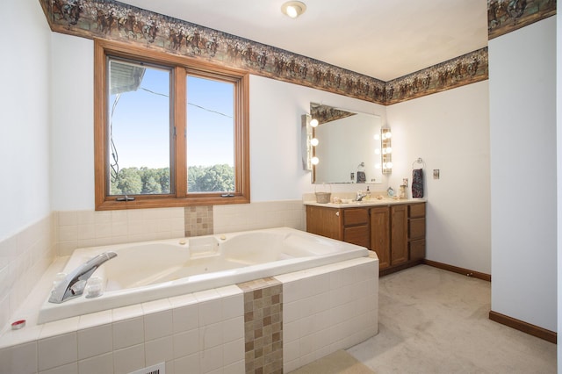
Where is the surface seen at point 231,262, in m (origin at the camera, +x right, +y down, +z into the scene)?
(-0.45, 0.68, 2.37)

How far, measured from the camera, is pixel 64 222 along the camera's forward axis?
6.50 feet

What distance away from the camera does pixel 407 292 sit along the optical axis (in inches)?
105

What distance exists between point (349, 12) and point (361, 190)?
216cm

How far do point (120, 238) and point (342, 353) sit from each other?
6.20 ft

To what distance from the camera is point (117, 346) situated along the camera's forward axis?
1.07 m

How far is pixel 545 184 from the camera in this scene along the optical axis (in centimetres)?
184

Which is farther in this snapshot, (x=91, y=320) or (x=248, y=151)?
(x=248, y=151)

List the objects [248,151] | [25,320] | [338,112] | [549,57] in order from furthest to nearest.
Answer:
[338,112] → [248,151] → [549,57] → [25,320]

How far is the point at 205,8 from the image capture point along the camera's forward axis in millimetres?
2230

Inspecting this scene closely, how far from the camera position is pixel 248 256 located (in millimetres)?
2514

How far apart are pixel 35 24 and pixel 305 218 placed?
106 inches

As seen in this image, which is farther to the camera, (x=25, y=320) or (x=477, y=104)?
(x=477, y=104)

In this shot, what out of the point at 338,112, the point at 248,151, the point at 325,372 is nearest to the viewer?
the point at 325,372

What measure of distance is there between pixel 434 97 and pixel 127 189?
3735 mm

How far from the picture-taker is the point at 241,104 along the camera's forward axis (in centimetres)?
277

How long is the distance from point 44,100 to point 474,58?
4123mm

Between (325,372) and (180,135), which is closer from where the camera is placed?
(325,372)

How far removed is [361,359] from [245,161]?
1.94 m

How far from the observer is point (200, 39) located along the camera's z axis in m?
2.50

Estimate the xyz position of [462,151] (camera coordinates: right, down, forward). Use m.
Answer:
(2.20, -0.43, 3.18)

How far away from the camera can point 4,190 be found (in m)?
1.12

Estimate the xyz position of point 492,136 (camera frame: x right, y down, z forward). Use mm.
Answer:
(1688, -404, 2094)
